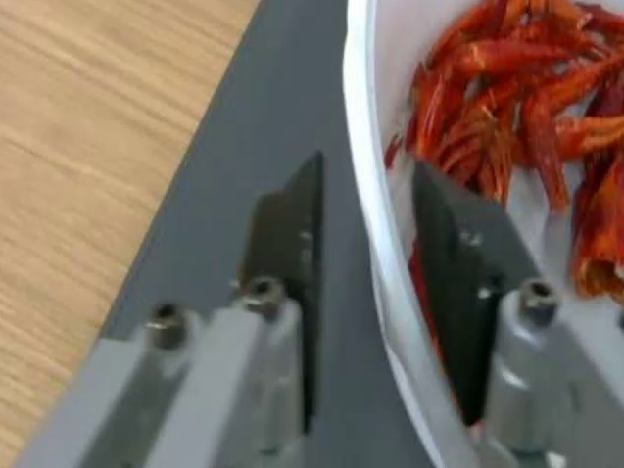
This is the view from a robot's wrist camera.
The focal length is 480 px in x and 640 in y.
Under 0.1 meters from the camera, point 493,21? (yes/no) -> no
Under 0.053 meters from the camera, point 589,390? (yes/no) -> no
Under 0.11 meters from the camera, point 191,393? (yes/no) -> yes
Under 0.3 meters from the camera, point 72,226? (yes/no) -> yes
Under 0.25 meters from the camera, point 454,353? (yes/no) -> yes
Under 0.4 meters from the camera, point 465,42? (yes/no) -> yes
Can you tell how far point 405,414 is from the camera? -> 0.180 meters
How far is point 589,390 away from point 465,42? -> 0.154 meters
